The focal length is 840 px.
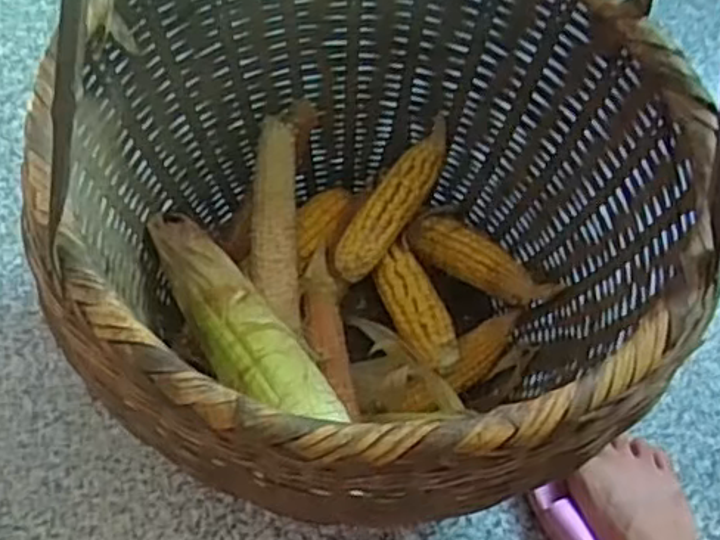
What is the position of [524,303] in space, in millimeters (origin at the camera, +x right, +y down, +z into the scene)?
(134, 27, 687)

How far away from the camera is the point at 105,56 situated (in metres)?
0.570

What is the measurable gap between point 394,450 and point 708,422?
0.449 m

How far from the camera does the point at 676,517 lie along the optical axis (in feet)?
2.088

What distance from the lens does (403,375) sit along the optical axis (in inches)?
25.24

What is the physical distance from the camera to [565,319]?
0.666m

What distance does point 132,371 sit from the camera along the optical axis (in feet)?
1.291

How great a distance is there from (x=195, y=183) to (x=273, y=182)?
0.078 m

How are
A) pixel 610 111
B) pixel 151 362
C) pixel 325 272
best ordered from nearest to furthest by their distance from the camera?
pixel 151 362, pixel 610 111, pixel 325 272

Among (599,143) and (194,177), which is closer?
(599,143)

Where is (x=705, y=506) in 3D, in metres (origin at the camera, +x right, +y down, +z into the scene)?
(0.283, 0.194, 0.687)

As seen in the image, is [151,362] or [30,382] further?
[30,382]

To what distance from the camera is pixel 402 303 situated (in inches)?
26.68

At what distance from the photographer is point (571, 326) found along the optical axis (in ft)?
2.155

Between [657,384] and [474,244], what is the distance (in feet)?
0.957

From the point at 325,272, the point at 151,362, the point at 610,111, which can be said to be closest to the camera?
the point at 151,362

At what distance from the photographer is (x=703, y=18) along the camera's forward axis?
2.998 ft

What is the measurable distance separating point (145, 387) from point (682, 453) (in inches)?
19.43

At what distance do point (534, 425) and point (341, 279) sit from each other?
330 mm

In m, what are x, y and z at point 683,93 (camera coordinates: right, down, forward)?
(0.181, -0.098, 0.472)

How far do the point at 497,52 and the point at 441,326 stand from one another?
217 millimetres

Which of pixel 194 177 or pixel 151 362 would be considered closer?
pixel 151 362

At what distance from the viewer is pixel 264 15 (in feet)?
2.111
